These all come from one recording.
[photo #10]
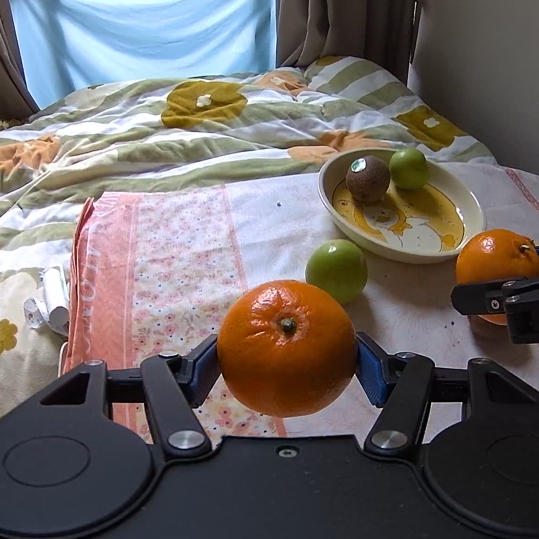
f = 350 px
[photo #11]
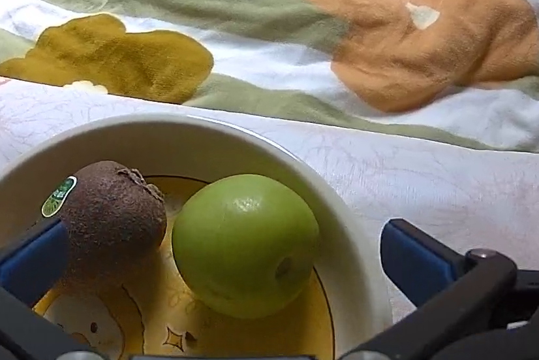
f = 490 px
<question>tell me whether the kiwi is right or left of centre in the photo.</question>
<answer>Left</answer>
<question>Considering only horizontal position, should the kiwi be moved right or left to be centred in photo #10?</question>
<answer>Left</answer>
